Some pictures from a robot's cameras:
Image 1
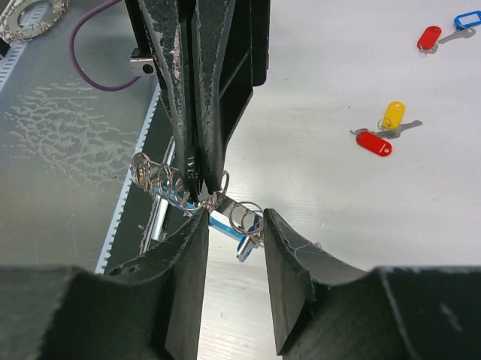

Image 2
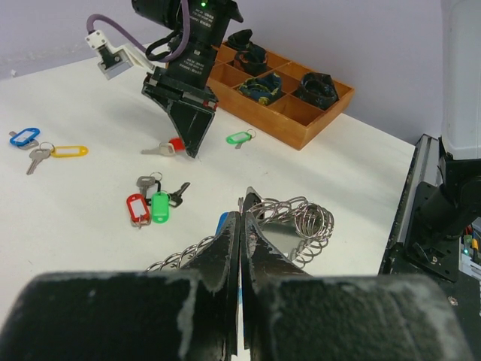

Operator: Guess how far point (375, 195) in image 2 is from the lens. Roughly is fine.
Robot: 489 millimetres
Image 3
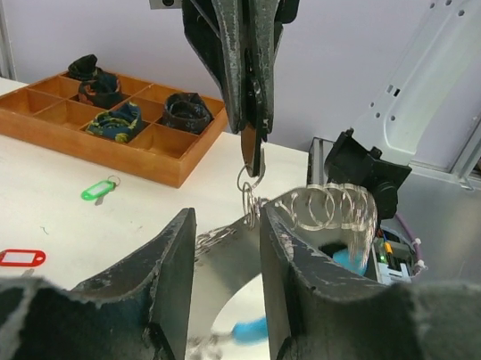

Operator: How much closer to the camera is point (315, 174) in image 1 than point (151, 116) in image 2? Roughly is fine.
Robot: 139 millimetres
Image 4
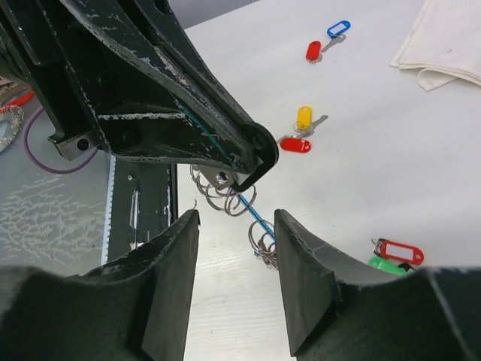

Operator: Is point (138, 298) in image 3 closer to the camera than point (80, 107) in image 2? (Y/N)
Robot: Y
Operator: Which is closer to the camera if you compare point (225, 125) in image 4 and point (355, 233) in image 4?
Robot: Point (225, 125) in image 4
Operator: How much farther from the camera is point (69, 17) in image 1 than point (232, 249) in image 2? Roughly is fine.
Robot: 530 millimetres
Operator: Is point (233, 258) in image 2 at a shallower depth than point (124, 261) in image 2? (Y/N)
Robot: Y
